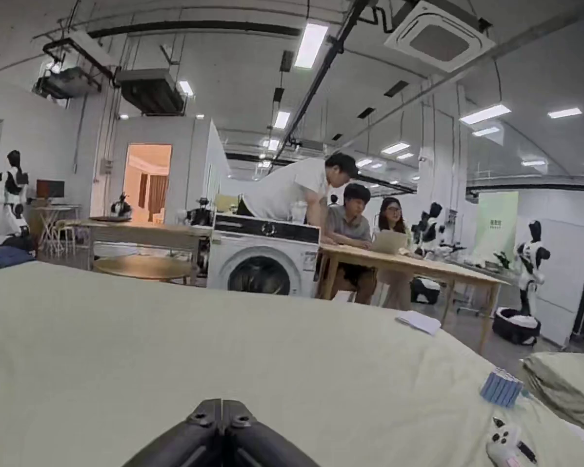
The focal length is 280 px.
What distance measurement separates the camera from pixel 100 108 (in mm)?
4846

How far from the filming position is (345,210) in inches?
95.84

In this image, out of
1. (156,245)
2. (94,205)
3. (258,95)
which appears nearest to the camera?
(156,245)

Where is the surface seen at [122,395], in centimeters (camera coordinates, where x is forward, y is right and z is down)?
(28.9, -23.0, 22.6)

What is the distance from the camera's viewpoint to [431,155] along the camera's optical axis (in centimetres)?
635.2

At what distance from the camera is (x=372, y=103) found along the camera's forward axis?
8419mm

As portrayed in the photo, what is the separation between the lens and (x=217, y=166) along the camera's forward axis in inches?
298.85

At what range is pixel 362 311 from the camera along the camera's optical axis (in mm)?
1001

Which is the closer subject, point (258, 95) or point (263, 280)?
point (263, 280)

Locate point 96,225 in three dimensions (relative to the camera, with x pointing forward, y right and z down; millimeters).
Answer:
(1355, -1134, -87)

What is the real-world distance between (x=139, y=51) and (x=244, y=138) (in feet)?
13.47

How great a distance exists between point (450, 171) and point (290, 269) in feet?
20.98

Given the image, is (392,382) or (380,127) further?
(380,127)

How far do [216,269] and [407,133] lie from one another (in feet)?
24.25

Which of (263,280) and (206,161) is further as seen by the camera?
(206,161)

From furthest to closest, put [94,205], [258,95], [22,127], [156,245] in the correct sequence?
[258,95]
[94,205]
[22,127]
[156,245]

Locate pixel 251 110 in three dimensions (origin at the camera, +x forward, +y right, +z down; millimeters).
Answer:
(8169, -1088, -3864)

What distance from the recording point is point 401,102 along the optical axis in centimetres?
772.1

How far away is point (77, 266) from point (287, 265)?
3.08 meters

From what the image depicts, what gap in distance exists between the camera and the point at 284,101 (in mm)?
8234

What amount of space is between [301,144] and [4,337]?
29.529 feet

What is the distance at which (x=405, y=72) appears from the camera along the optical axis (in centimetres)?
629.6

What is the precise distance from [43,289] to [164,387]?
0.60 meters
